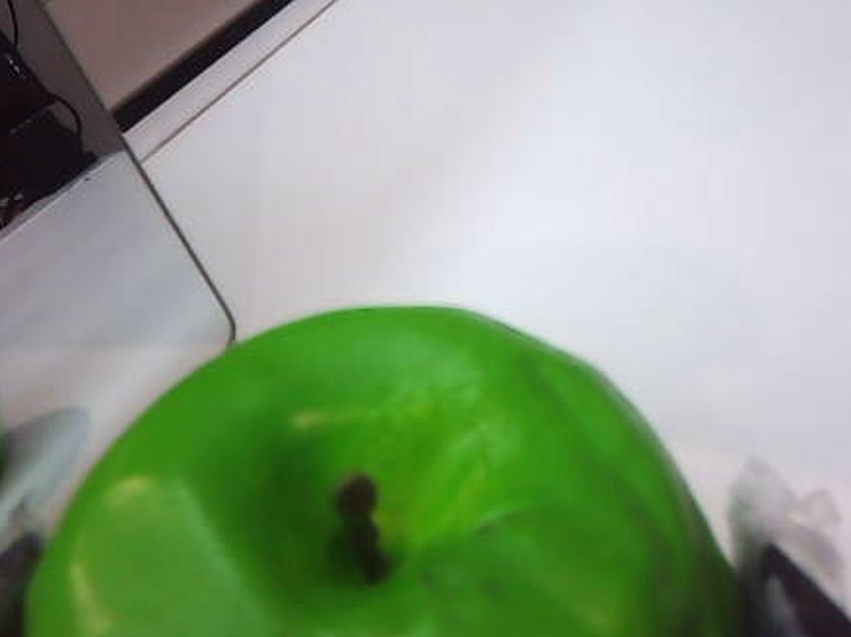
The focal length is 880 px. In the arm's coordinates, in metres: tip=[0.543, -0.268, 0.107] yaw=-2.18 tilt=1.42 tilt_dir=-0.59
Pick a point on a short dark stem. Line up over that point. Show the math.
Short dark stem: pixel (356, 496)
Where the gripper would land: (388, 570)
Error right in the picture ≈ -0.003 m
Error up in the picture ≈ 0.005 m
Picture right, in the arm's axes = (cos(yaw), sin(yaw)) = (cos(-2.18), sin(-2.18)) = (-0.572, -0.820)
Picture up, in the arm's axes = (-sin(yaw), cos(yaw)) = (0.820, -0.572)
Move = error right × picture right + error up × picture up = -0.003 × (-0.572, -0.820) + 0.005 × (0.820, -0.572) = (0.006, 0.000) m
Target = tip + move = (0.543, -0.268) + (0.006, 0.000) = (0.549, -0.268) m
Length of the move = √(0.006² + 0.000²) = 0.006 m
Lined up already (within 0.02 m)? 0.006 < 0.02, so yes
